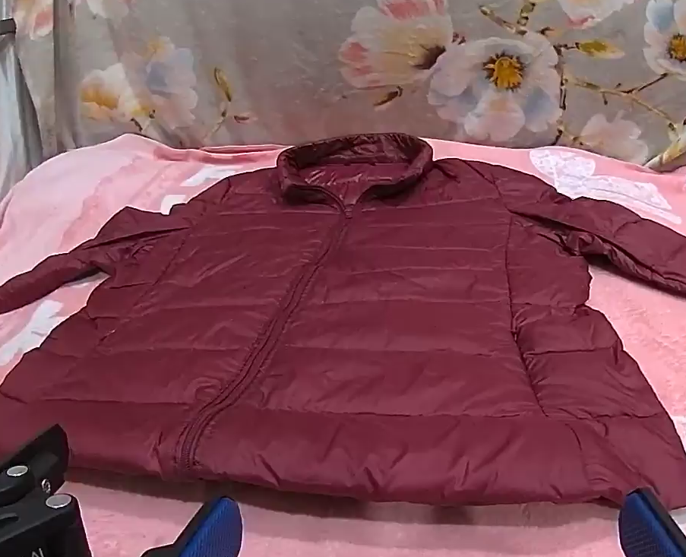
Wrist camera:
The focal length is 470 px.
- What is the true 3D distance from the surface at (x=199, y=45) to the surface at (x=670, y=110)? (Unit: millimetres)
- ~797 mm
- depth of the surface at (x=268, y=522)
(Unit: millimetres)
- ~215 mm
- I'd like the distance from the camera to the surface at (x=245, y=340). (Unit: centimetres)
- ~32.9 cm
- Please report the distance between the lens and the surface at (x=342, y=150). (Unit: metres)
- ~0.685 m
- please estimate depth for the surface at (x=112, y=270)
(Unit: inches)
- ~20.5 in
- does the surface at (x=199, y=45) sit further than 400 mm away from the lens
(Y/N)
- Y
